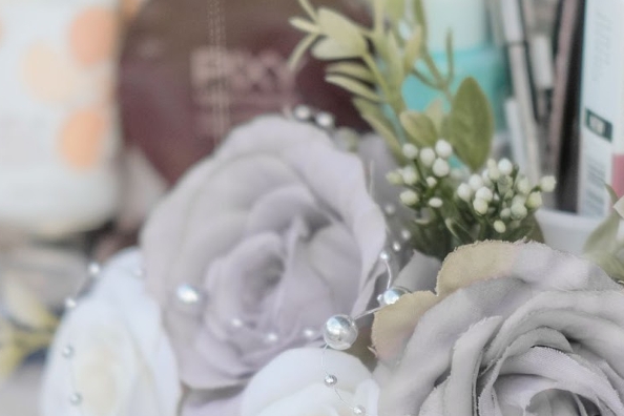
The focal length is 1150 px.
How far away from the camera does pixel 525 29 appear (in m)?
0.41

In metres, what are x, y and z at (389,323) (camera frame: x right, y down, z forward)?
(0.02, 0.03, 0.32)

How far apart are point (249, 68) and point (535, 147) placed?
0.40 ft

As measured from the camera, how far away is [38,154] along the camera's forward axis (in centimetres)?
51

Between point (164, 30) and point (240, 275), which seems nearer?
point (240, 275)

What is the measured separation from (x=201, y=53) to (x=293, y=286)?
14 centimetres

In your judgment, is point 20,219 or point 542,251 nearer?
point 542,251

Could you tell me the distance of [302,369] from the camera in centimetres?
35

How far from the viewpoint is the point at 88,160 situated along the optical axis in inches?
20.4

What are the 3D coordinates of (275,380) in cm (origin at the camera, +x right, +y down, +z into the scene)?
(-1, 5, 35)

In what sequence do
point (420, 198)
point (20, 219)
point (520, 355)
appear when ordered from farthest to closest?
point (20, 219) → point (420, 198) → point (520, 355)

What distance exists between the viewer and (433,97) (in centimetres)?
43

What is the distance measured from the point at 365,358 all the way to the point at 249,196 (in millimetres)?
68

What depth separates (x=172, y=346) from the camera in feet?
1.29

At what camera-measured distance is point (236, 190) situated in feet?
1.27

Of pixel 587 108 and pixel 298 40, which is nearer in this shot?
pixel 587 108

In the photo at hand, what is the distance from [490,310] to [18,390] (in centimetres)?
25

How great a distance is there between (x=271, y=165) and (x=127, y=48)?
137mm

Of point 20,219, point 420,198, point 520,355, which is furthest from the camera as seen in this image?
point 20,219

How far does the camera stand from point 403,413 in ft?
1.02

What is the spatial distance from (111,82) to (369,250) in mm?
203

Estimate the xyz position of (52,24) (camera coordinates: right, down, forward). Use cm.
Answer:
(-11, -8, 49)

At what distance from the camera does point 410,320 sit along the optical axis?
0.32 meters
